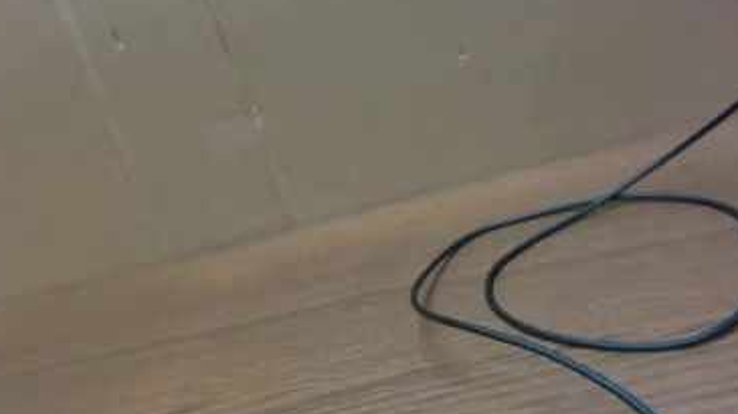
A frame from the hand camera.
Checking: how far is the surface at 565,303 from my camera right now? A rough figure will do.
0.42 meters
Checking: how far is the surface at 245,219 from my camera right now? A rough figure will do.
0.66 meters
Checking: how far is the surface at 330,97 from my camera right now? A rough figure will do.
0.60 meters
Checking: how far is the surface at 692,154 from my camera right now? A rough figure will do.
0.55 meters
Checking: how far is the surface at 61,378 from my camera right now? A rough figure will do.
0.52 meters
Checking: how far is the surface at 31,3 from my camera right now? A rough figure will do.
0.58 meters
